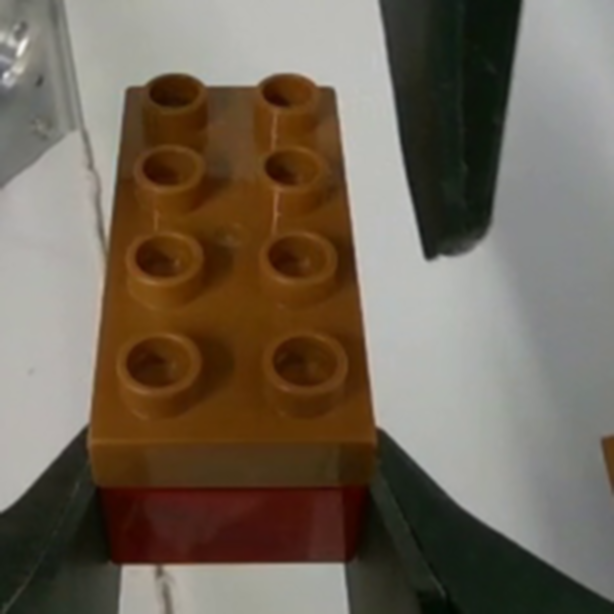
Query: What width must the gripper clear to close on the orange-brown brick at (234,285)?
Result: 3.0 cm
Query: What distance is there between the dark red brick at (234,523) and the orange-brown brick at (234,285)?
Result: 2.9 cm
